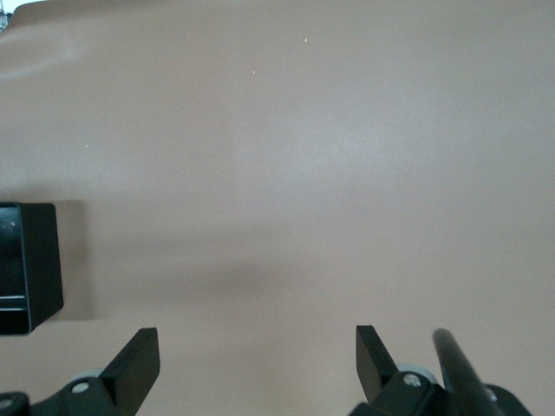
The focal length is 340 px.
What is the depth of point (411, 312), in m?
0.668
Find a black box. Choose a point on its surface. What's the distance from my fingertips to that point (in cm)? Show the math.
Where the fingertips would meet: at (257, 331), depth ≈ 16.4 cm
Black box: at (31, 296), depth ≈ 59.1 cm
Ahead = object depth - fingertip depth = 59.1 - 16.4 = 42.7 cm
Right of the fingertips ≈ -43.1 cm
Down from the fingertips ≈ 9.6 cm
Total distance = sqrt(ahead^2 + right^2 + down^2) = sqrt(42.7^2 + (-43.1)^2 + 9.6^2) = 61.4 cm
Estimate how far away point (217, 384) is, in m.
0.697
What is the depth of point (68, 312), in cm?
69.6
